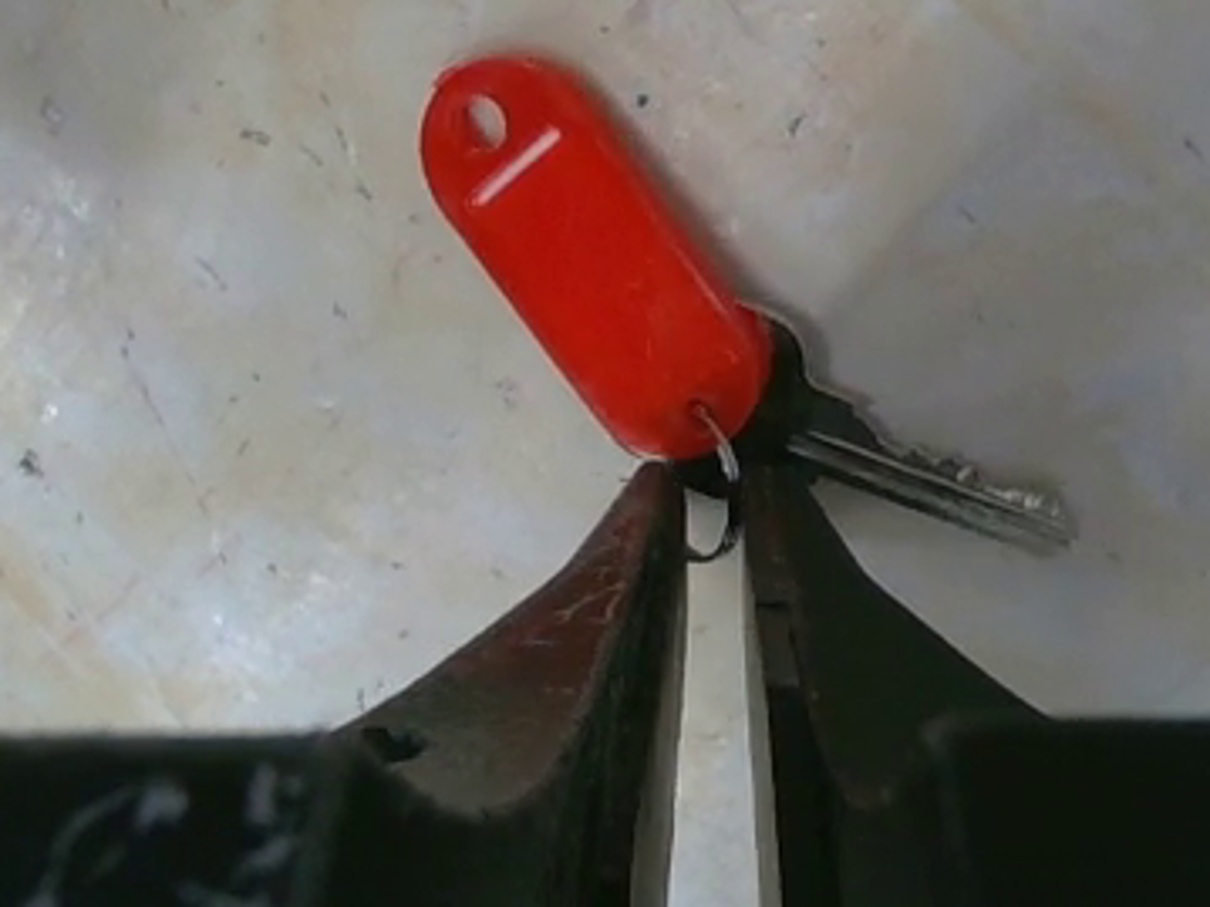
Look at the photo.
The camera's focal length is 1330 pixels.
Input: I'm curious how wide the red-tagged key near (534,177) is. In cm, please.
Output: 2.1
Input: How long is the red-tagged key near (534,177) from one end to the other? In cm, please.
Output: 4.9
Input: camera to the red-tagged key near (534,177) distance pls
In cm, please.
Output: 13.9
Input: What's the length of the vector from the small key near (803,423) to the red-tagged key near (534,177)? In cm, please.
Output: 3.9
